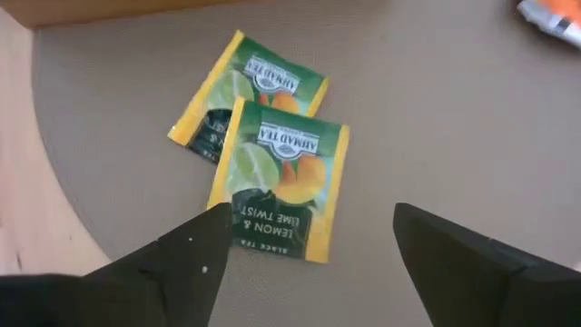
hand lateral shift for the yellow-green tea sachet @ <277, 180> = 16 millimeters left
the yellow-green tea sachet @ <277, 180> distance along gripper axis = 49 millimeters
